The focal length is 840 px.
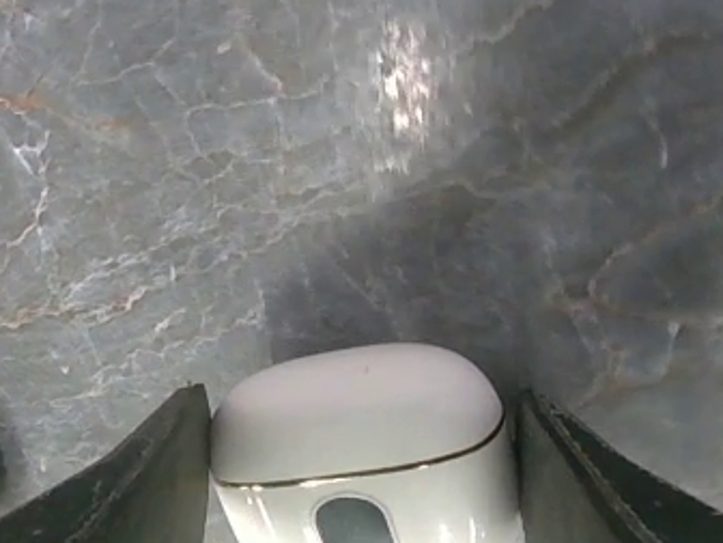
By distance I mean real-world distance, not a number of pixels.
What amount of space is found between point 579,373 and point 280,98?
7.1 centimetres

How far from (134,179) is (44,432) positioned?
6.9cm

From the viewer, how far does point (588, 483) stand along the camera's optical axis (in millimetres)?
98

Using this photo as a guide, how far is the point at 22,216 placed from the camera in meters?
0.175

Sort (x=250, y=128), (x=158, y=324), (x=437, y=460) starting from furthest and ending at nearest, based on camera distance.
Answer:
(x=158, y=324), (x=250, y=128), (x=437, y=460)

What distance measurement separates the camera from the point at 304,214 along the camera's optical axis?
153 millimetres

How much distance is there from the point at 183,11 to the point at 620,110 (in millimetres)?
76

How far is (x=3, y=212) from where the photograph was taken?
176 mm

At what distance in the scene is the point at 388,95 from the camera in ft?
0.461

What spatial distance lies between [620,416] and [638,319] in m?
0.019

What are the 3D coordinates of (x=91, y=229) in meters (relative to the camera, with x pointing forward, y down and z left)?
(0.170, -0.008, 0.054)

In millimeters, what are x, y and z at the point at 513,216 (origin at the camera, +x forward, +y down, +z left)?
(140, -9, -25)

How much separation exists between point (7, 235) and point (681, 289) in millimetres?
134

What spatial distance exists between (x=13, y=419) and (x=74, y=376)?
24mm

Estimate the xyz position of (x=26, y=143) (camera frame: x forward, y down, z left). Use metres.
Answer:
(0.168, -0.025, 0.066)

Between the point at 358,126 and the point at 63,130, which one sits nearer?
the point at 358,126

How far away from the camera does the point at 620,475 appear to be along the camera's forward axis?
0.101 meters

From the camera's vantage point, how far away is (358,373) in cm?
13.3

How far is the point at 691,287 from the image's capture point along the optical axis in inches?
5.27

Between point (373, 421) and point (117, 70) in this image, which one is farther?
point (117, 70)

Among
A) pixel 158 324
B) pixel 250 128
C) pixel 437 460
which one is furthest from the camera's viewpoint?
pixel 158 324

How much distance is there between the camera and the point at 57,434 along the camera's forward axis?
193mm

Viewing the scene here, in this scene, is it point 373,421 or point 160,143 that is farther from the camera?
point 160,143
